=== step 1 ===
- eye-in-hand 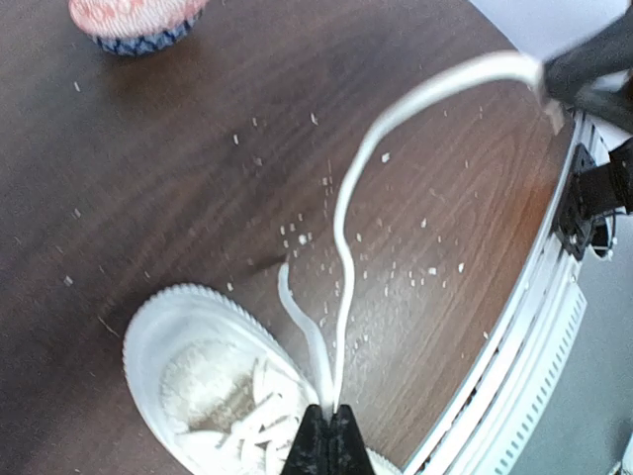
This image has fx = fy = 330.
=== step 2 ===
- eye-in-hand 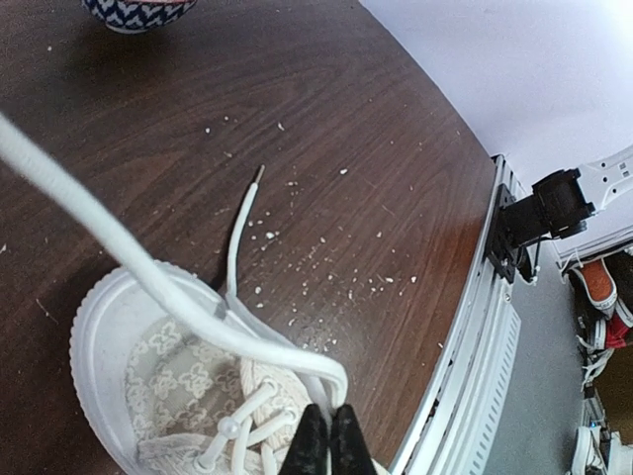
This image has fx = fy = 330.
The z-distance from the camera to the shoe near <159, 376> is twelve centimetres.
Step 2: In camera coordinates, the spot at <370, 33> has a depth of forty-five centimetres.
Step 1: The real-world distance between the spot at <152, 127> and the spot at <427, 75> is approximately twenty-eight centimetres.
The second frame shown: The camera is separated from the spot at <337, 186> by twenty-eight centimetres.
